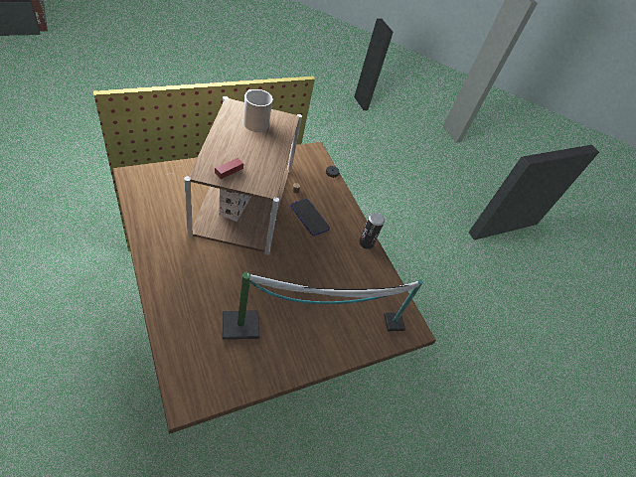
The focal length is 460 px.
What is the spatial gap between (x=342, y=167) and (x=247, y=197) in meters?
1.418

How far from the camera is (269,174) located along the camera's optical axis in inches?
53.14

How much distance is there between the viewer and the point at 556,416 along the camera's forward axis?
6.937 feet

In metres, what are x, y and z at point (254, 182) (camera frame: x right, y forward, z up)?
(-0.180, 1.319, 0.160)

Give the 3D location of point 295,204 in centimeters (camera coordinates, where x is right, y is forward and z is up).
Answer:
(-7.9, 163.2, 12.1)

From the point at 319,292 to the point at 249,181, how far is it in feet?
1.244

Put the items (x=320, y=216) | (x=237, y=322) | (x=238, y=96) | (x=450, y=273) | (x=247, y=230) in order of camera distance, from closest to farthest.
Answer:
(x=237, y=322) → (x=247, y=230) → (x=320, y=216) → (x=238, y=96) → (x=450, y=273)

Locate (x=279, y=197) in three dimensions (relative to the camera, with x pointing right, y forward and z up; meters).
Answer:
(-0.135, 1.636, 0.146)

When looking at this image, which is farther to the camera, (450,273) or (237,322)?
(450,273)

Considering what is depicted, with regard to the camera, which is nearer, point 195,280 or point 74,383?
point 195,280

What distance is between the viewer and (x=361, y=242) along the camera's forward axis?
5.138 ft

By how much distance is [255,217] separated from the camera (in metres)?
1.559

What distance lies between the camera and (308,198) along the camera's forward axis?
167.3cm

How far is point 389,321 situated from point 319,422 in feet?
2.439

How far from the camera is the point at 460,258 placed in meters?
2.603

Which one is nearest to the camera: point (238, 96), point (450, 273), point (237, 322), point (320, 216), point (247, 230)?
point (237, 322)

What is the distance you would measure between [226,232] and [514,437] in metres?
1.546

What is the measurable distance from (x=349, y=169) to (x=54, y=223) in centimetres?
165.2

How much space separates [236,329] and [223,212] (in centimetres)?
41.7

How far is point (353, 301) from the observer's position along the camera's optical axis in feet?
4.184

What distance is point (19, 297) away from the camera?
1991 millimetres

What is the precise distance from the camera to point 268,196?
1.296 metres
